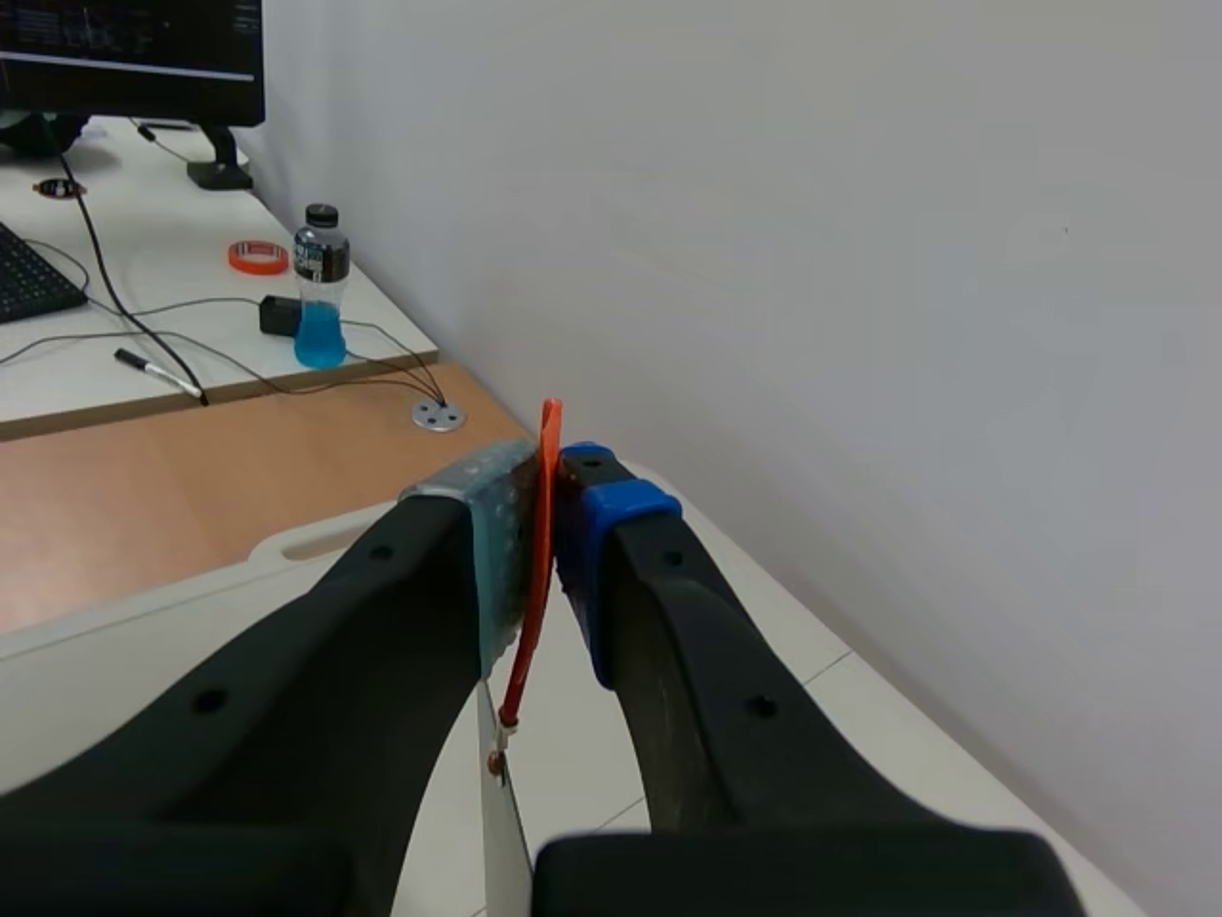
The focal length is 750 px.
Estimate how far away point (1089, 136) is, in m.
0.492
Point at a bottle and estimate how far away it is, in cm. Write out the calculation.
Location: (319, 247)
Edges: (321, 205), (321, 367)
Size in pixels = 367 − 205 = 162 px
True size ≈ 22.3 cm
Depth = focal length × true size / size in pixels = 750 × 22.3 / 162 = 103.2 cm
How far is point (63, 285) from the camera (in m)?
1.013
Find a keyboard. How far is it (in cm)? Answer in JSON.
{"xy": [35, 287], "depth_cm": 99.2}
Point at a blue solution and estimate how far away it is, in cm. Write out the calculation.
Location: (319, 348)
Edges: (319, 302), (319, 367)
Size in pixels = 367 − 302 = 65 px
True size ≈ 8.9 cm
Depth = focal length × true size / size in pixels = 750 × 8.9 / 65 = 102.7 cm
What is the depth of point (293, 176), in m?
1.410
